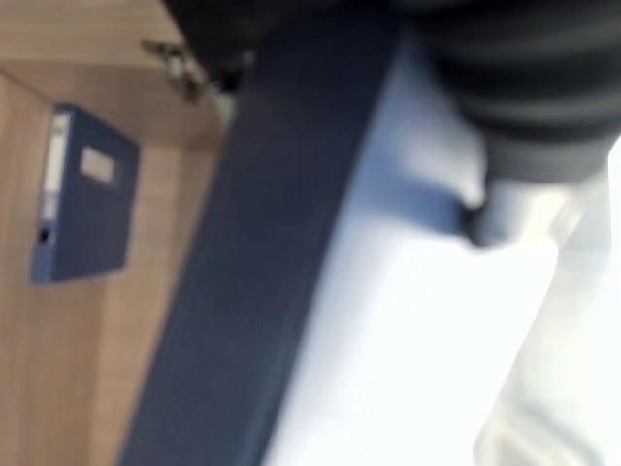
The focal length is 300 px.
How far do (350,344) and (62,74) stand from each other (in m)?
0.338

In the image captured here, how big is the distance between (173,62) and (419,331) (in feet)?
0.879

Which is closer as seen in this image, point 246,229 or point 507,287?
point 246,229

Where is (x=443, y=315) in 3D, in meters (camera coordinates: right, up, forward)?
(0.039, -0.020, 0.093)

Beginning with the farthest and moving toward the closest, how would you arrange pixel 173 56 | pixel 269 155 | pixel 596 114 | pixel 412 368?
pixel 173 56 → pixel 412 368 → pixel 269 155 → pixel 596 114

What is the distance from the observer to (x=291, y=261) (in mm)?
69

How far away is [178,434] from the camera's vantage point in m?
0.078

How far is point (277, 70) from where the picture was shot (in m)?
0.072

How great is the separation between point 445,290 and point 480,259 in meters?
0.020

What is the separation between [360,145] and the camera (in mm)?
65

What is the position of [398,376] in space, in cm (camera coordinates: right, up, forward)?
(2.6, -4.0, 9.7)

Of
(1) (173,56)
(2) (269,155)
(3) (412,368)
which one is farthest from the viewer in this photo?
(1) (173,56)

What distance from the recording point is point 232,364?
0.073 m

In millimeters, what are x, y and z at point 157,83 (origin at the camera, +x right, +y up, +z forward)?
(-140, 147, 268)

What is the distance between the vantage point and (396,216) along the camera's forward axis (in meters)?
0.075

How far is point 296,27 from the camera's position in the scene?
6.7 centimetres

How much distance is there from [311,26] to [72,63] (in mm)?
283

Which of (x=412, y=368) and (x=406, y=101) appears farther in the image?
(x=412, y=368)

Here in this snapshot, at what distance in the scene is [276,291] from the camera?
0.070 metres

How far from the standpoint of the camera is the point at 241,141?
79 mm

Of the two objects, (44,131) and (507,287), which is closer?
(507,287)

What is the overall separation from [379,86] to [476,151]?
3.4 cm

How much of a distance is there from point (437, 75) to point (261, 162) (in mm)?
43
